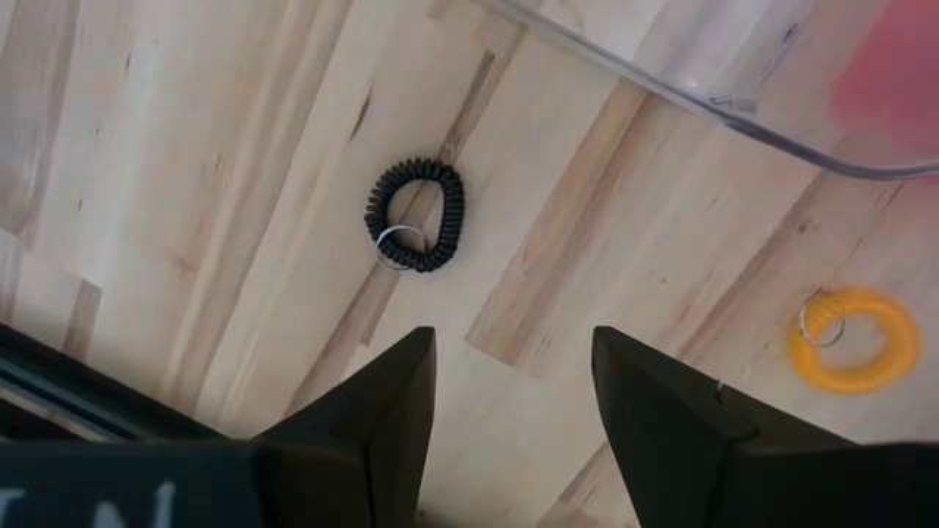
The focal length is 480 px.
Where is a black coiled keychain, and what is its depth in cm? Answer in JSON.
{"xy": [415, 169], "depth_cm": 21.1}
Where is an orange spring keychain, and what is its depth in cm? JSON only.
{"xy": [853, 302], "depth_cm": 21.0}
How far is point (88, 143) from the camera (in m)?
0.235
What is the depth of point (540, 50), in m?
0.198
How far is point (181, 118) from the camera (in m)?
0.225
